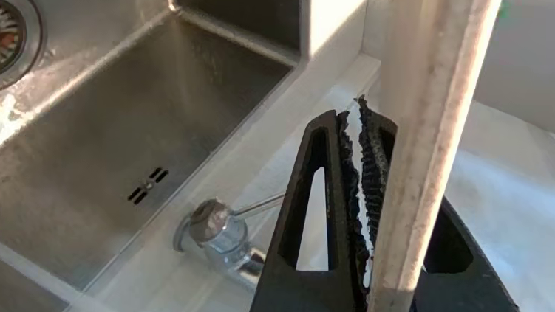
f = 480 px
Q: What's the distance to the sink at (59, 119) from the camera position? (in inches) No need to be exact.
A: roughly 22 inches
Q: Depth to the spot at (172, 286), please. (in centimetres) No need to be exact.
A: roughly 53 centimetres
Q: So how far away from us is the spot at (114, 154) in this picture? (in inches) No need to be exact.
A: roughly 21 inches
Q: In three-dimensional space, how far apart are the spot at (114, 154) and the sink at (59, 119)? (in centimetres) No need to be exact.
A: roughly 8 centimetres
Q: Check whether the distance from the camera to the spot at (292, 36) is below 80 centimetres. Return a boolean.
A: true
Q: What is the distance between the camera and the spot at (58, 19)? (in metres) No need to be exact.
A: roughly 0.54 metres
